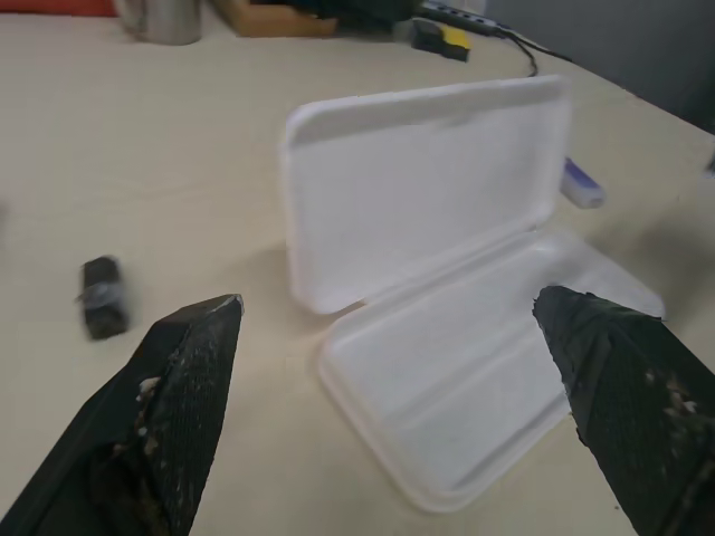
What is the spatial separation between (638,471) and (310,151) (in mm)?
138

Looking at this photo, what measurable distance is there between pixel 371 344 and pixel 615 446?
13.3cm

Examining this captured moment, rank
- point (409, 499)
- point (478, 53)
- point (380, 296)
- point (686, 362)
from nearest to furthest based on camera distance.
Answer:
point (686, 362) → point (409, 499) → point (380, 296) → point (478, 53)

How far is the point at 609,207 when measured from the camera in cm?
34.0

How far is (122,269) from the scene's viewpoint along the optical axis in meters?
0.21

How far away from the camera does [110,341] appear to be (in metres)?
0.18

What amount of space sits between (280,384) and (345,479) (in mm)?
45

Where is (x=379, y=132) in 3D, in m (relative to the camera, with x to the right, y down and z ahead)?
(0.009, -0.058, 0.183)

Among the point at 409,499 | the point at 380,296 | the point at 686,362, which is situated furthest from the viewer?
the point at 380,296

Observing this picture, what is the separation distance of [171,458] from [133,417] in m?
0.01

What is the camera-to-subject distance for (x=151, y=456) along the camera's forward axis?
0.06 metres

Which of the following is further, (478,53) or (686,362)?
(478,53)

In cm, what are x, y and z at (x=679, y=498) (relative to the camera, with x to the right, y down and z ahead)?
(4.4, 3.1, 6.0)

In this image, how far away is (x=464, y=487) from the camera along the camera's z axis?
0.536ft

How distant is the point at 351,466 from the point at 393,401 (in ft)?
0.11

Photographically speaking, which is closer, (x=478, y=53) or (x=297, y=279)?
(x=297, y=279)

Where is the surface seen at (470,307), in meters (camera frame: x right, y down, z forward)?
(0.059, 0.019, 0.229)

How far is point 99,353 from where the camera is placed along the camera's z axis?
17.5cm

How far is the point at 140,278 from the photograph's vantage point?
0.20m

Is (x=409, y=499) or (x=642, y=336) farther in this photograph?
(x=409, y=499)

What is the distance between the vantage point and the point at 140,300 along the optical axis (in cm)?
19.6

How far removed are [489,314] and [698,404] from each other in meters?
0.17

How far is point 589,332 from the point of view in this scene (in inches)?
3.24
